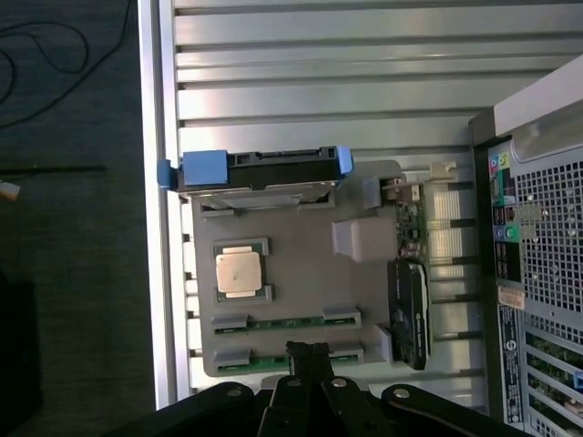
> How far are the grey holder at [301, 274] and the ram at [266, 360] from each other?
The distance is about 92 mm.
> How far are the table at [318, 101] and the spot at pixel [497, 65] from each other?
The distance is about 199 mm.
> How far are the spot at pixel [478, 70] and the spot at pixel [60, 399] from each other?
The distance is about 1468 mm.
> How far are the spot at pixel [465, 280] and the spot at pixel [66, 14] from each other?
The distance is about 1523 mm.
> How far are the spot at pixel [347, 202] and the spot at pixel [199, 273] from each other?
The distance is about 167 mm.
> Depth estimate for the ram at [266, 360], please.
Maybe 355 mm.
